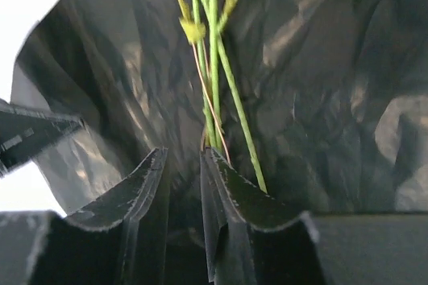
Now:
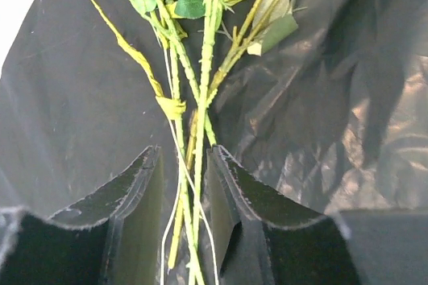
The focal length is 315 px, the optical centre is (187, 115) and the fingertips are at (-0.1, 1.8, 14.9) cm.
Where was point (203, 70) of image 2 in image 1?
out of view
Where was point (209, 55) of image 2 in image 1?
out of view
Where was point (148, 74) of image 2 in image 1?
out of view
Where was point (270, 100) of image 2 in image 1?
[289, 30]
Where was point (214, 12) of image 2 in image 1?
out of view
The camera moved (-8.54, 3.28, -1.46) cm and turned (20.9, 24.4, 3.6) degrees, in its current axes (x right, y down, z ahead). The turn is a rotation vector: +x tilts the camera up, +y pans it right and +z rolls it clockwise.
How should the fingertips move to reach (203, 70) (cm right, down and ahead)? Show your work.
Same point in image 1: out of view, so can't triangulate
Estimated depth ≈ 21.6 cm
Right of the camera = (x - centre x) × depth / focal length = (203 - 187) × 21.6 / 315 = 1.1 cm
Down from the camera = (y - centre y) × depth / focal length = (70 - 115) × 21.6 / 315 = -3.1 cm
From the fingertips = (right, down, depth) - fingertips = (1.1, -3.1, 21.6) - (-0.1, 1.8, 14.9) = (1.2, -4.9, 6.7) cm
Between the fingers? no
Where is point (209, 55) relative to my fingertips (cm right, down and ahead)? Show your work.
Same point in image 1: out of view, so can't triangulate
Estimated depth ≈ 21.4 cm
Right of the camera = (x - centre x) × depth / focal length = (209 - 187) × 21.4 / 315 = 1.5 cm
Down from the camera = (y - centre y) × depth / focal length = (55 - 115) × 21.4 / 315 = -4.1 cm
From the fingertips = (right, down, depth) - fingertips = (1.5, -4.1, 21.4) - (-0.1, 1.8, 14.9) = (1.6, -5.9, 6.5) cm
Between the fingers? no
